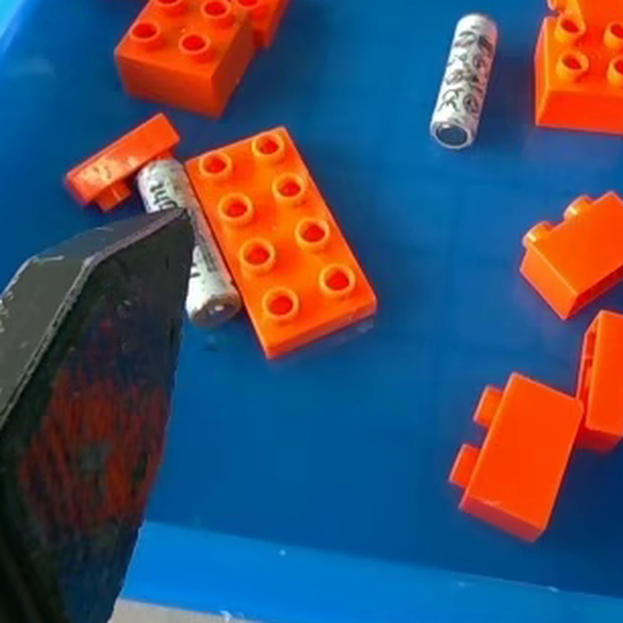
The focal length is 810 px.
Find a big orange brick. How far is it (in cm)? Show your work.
Pixel: (279, 236)
Opposite edges: (226, 262), (330, 217)
Apparent size = √((330 - 226)² + (262 - 217)²) = 113 px
True size ≈ 2.9 cm
Depth = focal length × true size / apparent size = 810 × 2.9 / 113 = 20.8 cm
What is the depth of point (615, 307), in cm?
20.6
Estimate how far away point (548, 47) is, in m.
0.236
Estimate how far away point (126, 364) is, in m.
0.076
